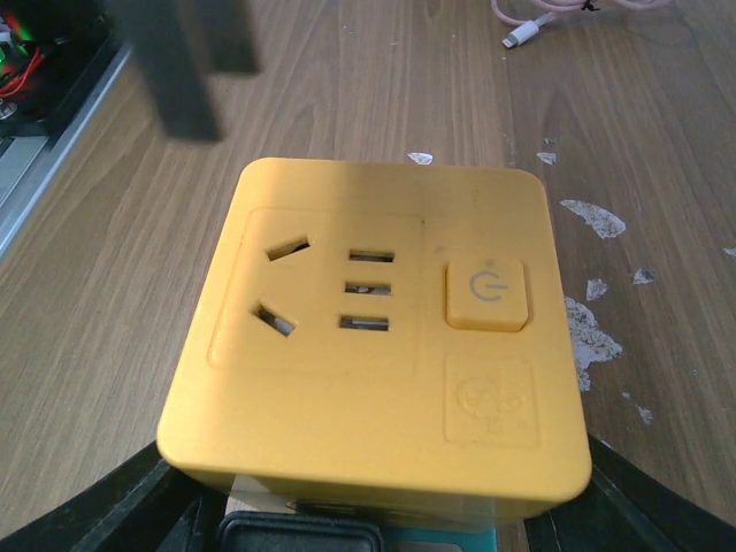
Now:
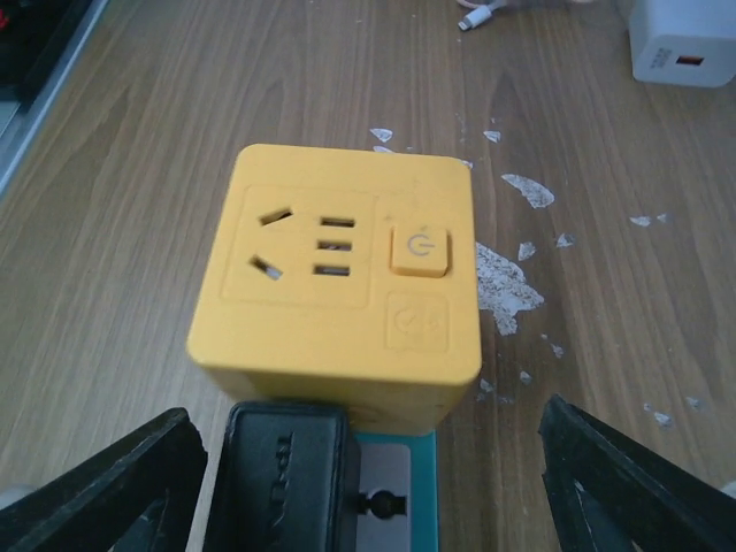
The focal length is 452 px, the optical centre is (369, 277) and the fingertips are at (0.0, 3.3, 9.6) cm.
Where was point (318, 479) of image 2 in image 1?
out of view
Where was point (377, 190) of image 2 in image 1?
[423, 212]
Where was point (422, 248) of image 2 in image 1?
[490, 291]
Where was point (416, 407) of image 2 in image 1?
[485, 515]
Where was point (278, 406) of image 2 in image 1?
[287, 520]
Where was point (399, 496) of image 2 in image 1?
out of view
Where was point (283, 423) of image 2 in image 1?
[293, 547]
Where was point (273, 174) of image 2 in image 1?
[285, 193]
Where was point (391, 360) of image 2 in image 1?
[455, 460]
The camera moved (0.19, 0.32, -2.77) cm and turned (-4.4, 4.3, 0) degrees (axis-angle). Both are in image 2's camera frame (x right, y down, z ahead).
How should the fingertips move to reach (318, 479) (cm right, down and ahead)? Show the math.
Match in image 1: out of view, so can't triangulate
Depth ≈ 8.8 cm
Right of the camera = (x − centre x) × depth ÷ focal length = (318 − 369) × 8.8 ÷ 452 = -1.0 cm
Down from the camera = (y − centre y) × depth ÷ focal length = (479 − 277) × 8.8 ÷ 452 = 3.9 cm
From the fingertips = (right, down, depth) − fingertips = (-1.0, 3.9, 8.8) − (0.0, 3.3, 9.6) = (-1.0, 0.6, -0.8) cm
Between the fingers? yes
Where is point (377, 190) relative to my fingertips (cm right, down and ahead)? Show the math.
Match in image 1: (423, 212)
Lens distortion: small
Without the rotation = (423, 212) rotated by (4.4, -4.3, 0) degrees = (389, 177)
Parallax in y = 177 − 190 = -13 px
Pixels from centre = 177 − 277 = -100 px
Depth = (focal length × move down − pixels from centre × move ahead) ÷ parallax = (452 × 0.32 − (-100) × (-2.77)) ÷ (-13) = (144.64 − 277) ÷ (-13) = -132.36 ÷ (-13) = 10.2 cm
Right of the camera = (x − centre x) × depth ÷ focal length = (377 − 369) × 10.2 ÷ 452 = 0.2 cm
Down from the camera = (y − centre y) × depth ÷ focal length = (190 − 277) × 10.2 ÷ 452 = -2.0 cm
From the fingertips = (right, down, depth) − fingertips = (0.2, -2.0, 10.2) − (0.0, 3.3, 9.6) = (0.2, -5.3, 0.6) cm
Between the fingers? no
